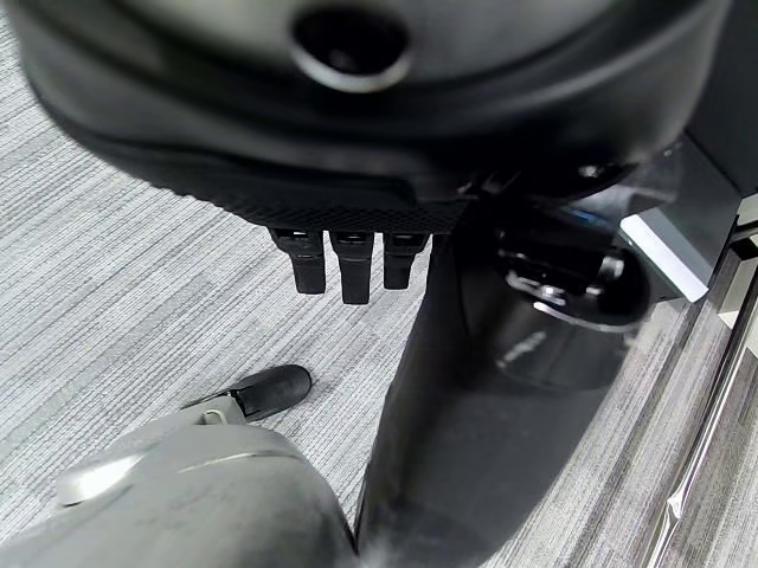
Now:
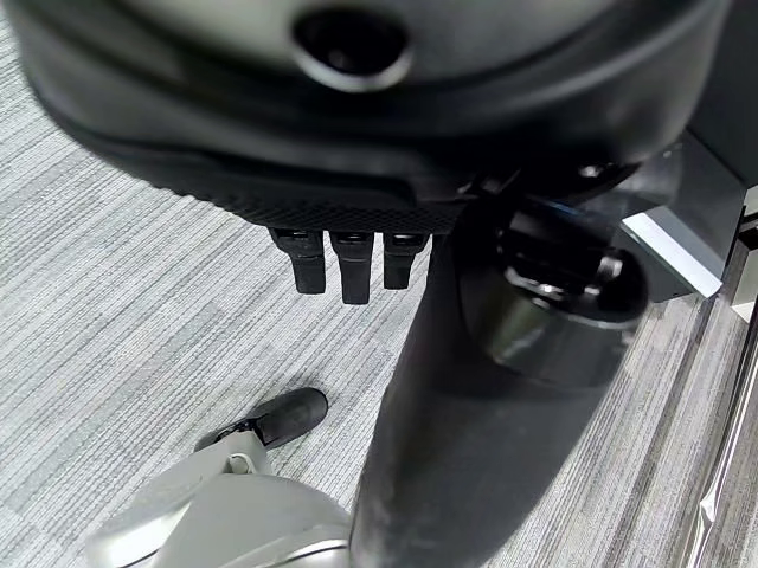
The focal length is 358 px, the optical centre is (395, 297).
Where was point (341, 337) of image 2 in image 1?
[329, 318]
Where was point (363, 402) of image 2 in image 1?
[346, 382]
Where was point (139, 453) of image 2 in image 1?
[121, 417]
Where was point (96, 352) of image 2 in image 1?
[84, 315]
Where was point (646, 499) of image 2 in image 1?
[618, 495]
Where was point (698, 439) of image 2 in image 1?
[674, 441]
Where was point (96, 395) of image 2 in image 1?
[82, 357]
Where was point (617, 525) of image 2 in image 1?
[588, 518]
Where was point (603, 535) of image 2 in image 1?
[573, 526]
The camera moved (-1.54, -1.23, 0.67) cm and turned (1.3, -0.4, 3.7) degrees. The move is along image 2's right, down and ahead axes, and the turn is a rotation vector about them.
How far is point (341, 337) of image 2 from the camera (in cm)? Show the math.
Same point in image 1: (329, 318)
Lens distortion: small
Corrected for the turn = (329, 318) rotated by (-1.3, 0.4, -3.7) degrees = (333, 330)
Parallax in x = 333 - 341 = -8 px, too small to triangulate
Depth: about 61.7 cm
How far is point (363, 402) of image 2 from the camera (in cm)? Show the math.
Same point in image 1: (346, 382)
Lens distortion: small
Corrected for the turn = (346, 382) rotated by (-1.3, 0.4, -3.7) degrees = (354, 393)
Parallax in x = 354 - 363 = -9 px, too small to triangulate
Depth: about 60.3 cm
